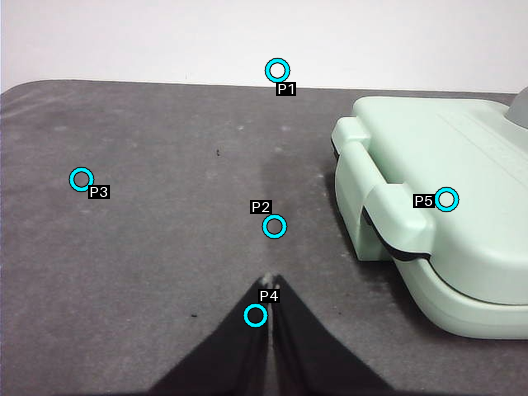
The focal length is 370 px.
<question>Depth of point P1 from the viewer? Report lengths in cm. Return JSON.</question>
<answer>{"value_cm": 68.7}</answer>
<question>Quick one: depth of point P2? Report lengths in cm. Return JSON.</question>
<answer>{"value_cm": 34.2}</answer>
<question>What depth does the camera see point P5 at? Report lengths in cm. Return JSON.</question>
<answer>{"value_cm": 23.1}</answer>
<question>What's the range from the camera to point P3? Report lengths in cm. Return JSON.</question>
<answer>{"value_cm": 39.3}</answer>
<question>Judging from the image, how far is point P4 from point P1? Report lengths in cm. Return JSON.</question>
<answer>{"value_cm": 65.1}</answer>
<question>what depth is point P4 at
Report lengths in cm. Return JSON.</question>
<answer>{"value_cm": 9.2}</answer>
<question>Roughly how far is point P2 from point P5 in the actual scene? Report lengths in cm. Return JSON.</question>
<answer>{"value_cm": 15.4}</answer>
